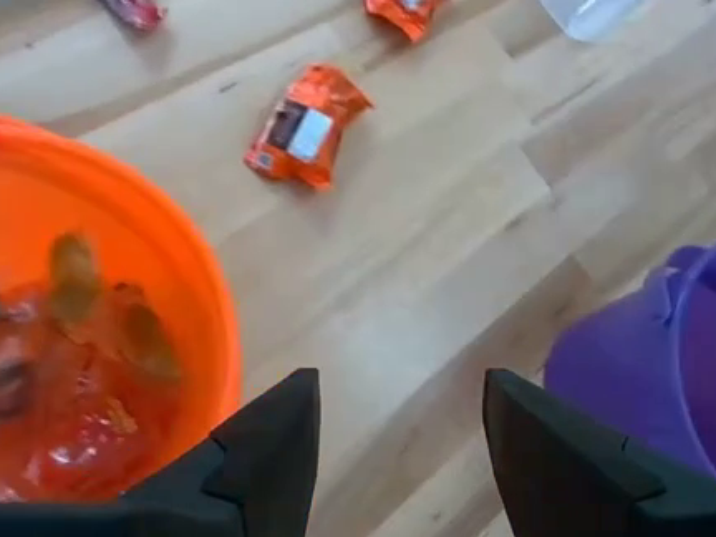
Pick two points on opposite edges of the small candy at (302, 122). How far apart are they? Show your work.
Real size ≈ 4.0 cm
Edge pixels: (275, 109), (339, 140)
Size in the image = √((339 − 275)² + (140 − 109)²) = 71 px
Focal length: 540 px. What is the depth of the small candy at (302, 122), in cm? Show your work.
Distance from the camera = focal length × real size ÷ size in the image = 540 × 4.0 ÷ 71 = 30.4 cm
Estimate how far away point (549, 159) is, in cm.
38.2
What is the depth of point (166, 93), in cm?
30.6
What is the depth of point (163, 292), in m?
0.231
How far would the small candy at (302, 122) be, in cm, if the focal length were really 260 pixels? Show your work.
Distance from the camera = focal length × real size ÷ size in the image = 260 × 4.0 ÷ 71 = 14.6 cm
